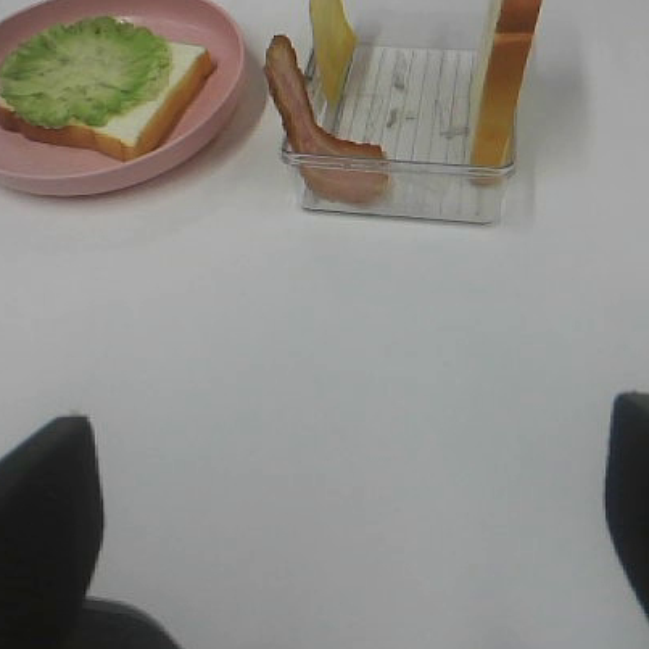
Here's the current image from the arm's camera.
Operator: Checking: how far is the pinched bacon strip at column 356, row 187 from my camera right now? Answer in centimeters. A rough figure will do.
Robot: 47 centimetres
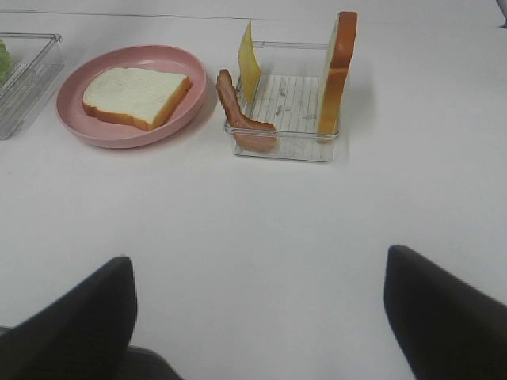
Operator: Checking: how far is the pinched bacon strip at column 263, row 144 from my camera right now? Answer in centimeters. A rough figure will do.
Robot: 47 centimetres
